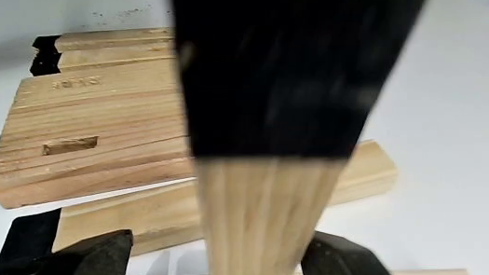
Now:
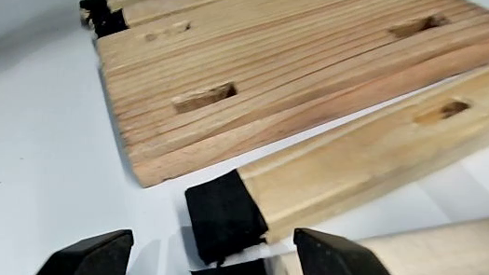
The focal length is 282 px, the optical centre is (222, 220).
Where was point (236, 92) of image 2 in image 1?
[95, 146]
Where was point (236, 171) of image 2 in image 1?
[60, 209]
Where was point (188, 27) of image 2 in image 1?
[98, 82]
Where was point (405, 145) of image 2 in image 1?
[184, 212]
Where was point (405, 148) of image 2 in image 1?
[183, 214]
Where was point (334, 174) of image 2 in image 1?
[124, 225]
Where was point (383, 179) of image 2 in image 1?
[158, 234]
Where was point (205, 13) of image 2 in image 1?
[117, 72]
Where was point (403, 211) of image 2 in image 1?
[180, 260]
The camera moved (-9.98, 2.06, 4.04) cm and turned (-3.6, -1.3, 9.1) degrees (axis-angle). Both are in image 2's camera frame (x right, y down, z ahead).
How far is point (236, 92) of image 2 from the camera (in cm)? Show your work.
Match in image 1: (95, 146)
Lens distortion: small
Without the rotation = (95, 146) rotated by (3.6, 1.3, -9.1) degrees = (89, 149)
Parallax in x = 89 - 236 = -147 px
Pixels from centre = 89 - 222 = -133 px
Depth = (focal length * move right - pixels from centre * move ahead) / parallax = (282 * (-9.98) - (-133) * 4.04) / (-147) = (-2814.36 - (-537.32)) / (-147) = -2277.04 / (-147) = 15.5 cm
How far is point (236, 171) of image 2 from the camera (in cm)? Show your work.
Match in image 1: (60, 209)
Lens distortion: small
Without the rotation = (60, 209) rotated by (3.6, 1.3, -9.1) degrees = (67, 217)
Parallax in x = 67 - 236 = -169 px
Pixels from centre = 67 - 222 = -155 px
Depth = (focal length * move right - pixels from centre * move ahead) / parallax = (282 * (-9.98) - (-155) * 4.04) / (-169) = (-2814.36 - (-626.2)) / (-169) = -2188.16 / (-169) = 12.9 cm
